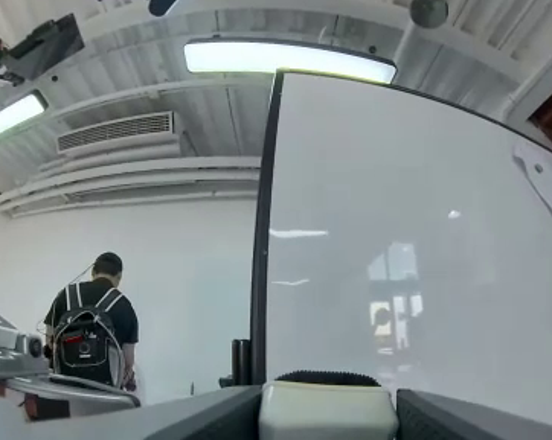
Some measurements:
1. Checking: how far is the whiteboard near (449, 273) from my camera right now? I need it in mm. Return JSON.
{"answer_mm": 293}
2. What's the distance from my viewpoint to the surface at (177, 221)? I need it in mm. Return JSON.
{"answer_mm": 2486}
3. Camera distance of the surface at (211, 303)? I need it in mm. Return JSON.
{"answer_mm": 2081}
